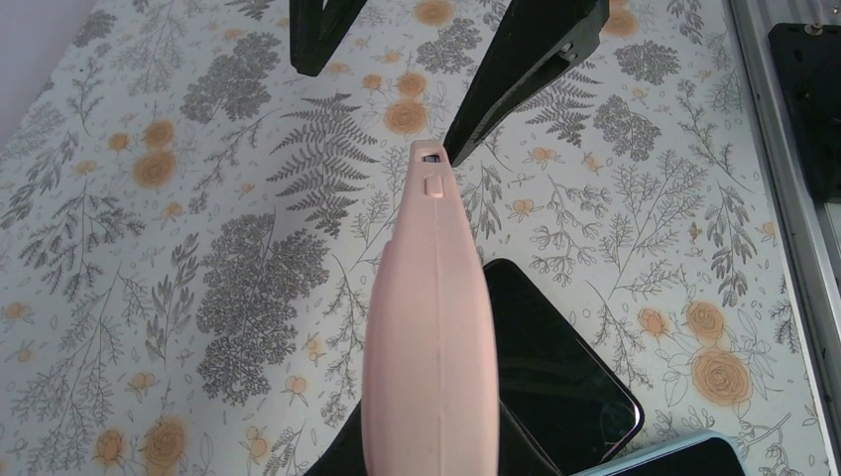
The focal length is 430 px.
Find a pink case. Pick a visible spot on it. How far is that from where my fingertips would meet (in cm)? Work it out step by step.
Where the fingertips would meet: at (430, 392), depth ≈ 9.5 cm
Pink case: at (430, 386), depth ≈ 6.5 cm
Forward = object depth − fingertip depth = 6.5 − 9.5 = -3.0 cm
Right of the fingertips ≈ -0.1 cm
Down from the fingertips ≈ -1.2 cm
Distance = √(forward² + right² + down²) = √((-3.0)² + (-0.1)² + (-1.2)²) = 3.2 cm
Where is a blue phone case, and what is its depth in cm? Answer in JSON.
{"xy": [647, 455], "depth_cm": 26.3}
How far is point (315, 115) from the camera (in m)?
0.414
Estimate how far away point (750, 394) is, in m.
0.297
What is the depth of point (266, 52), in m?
0.452
